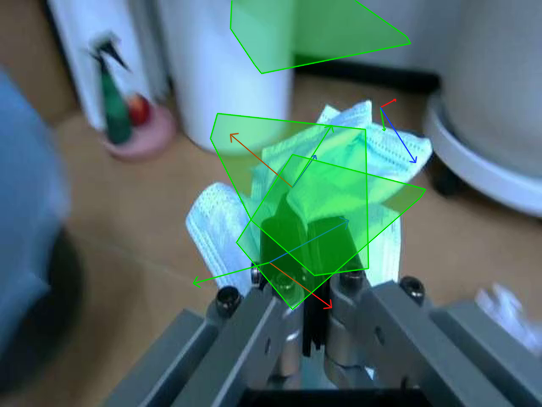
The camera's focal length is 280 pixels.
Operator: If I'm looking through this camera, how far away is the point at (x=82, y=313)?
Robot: 527mm
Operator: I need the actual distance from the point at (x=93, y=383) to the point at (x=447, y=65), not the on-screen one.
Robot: 905mm
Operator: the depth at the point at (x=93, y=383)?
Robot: 453mm
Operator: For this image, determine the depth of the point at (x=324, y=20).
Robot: 1044mm
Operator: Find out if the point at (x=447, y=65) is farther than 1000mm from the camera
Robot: No
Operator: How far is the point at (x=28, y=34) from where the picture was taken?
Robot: 796mm
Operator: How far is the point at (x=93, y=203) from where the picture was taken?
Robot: 711mm
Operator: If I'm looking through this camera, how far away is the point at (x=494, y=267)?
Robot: 573mm
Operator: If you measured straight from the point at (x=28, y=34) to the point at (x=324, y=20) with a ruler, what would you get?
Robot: 966mm
